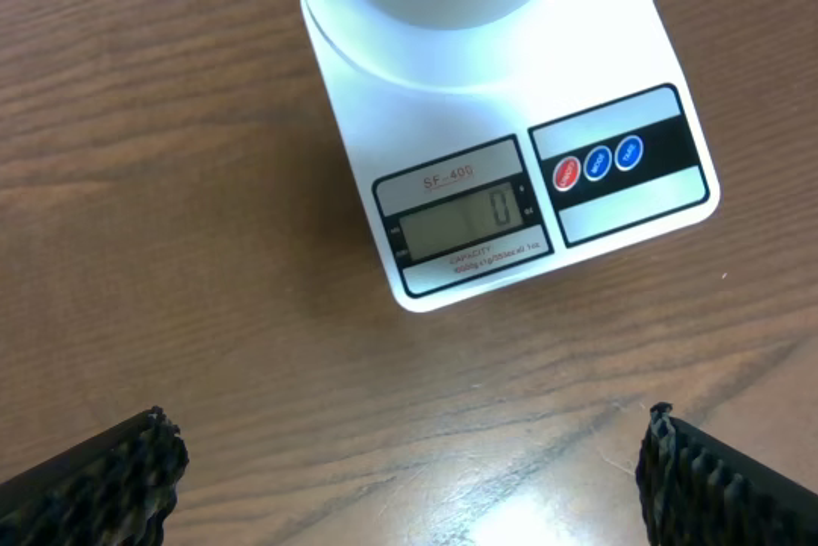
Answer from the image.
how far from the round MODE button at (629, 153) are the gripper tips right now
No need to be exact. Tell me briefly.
About 18cm from the round MODE button at (629, 153).
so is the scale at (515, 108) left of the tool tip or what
No.
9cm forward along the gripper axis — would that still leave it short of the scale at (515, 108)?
Yes.
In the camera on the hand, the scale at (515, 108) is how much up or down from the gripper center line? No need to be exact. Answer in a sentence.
It's 4cm up.
